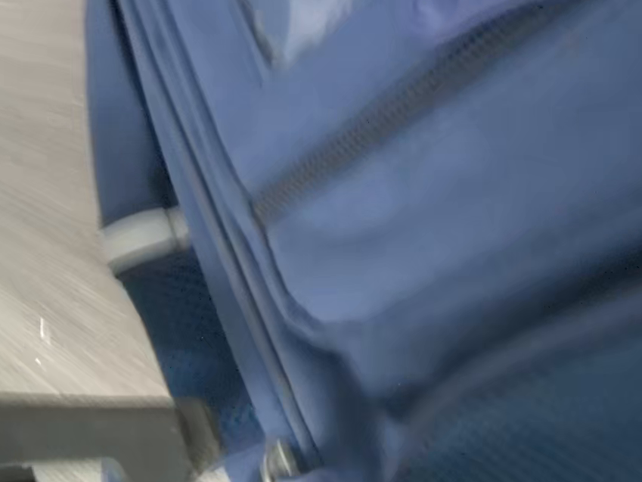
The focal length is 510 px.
- Depth-wise, which is further back, the surface at (79,249) or the surface at (176,138)?
- The surface at (79,249).
- The surface at (377,197) is how far from the camera? No need to be exact.
- Approx. 10 cm.
- Can you tell if the surface at (185,159) is more than 27 cm away from the camera? Answer yes or no.
- No.
- For this image, determine the depth of the surface at (474,205). No need to be exact.
- Approx. 9 cm.
